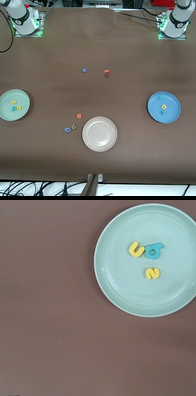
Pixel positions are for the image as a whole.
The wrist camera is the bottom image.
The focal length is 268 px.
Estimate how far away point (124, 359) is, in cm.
56.0
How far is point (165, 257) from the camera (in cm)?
47.9
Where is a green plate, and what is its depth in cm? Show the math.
Position in the image: (179, 288)
Edge pixels: (151, 203), (151, 317)
Apparent size = 317 - 203 = 114 px
True size ≈ 19.9 cm
Depth = focal length × true size / apparent size = 268 × 19.9 / 114 = 46.8 cm
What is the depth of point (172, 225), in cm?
45.7
